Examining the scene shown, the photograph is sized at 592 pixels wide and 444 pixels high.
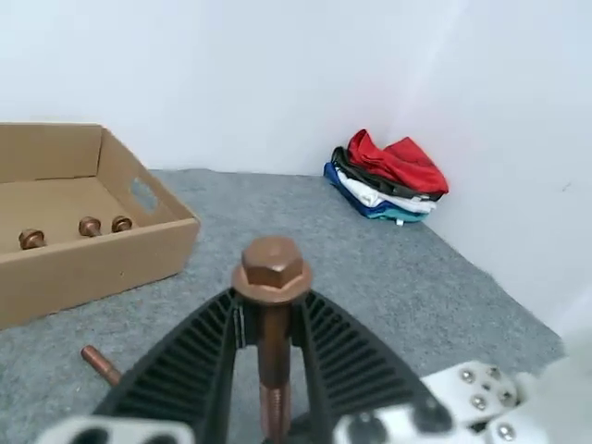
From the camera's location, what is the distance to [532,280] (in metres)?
0.66

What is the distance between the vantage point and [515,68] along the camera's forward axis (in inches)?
26.21

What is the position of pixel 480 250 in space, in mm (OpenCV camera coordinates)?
(323, 48, 725)

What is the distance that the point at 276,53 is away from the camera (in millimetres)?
588

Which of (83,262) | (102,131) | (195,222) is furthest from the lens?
(102,131)

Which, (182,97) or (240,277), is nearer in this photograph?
(240,277)

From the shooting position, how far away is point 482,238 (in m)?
0.72

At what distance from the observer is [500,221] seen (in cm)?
69.7

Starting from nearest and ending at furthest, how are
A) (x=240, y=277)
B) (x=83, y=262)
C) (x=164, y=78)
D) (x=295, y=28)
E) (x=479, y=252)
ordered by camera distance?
1. (x=240, y=277)
2. (x=83, y=262)
3. (x=164, y=78)
4. (x=295, y=28)
5. (x=479, y=252)

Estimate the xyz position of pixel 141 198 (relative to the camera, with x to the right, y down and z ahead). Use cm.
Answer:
(-16.4, -2.6, 44.8)

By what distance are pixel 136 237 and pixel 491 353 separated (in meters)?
0.45

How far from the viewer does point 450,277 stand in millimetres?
661

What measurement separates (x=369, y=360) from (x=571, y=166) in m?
0.66

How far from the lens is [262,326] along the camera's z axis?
116 millimetres

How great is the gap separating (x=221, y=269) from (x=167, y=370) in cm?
36.4

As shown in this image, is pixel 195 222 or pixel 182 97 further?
pixel 182 97

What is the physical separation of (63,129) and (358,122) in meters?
0.50

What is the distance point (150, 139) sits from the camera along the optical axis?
21.91 inches

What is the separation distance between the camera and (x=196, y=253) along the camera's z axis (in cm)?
45.9

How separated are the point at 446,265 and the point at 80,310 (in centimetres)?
54.7

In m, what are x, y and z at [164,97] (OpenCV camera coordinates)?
(-0.165, -0.159, 0.533)

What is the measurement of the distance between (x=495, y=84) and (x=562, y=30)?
116 mm
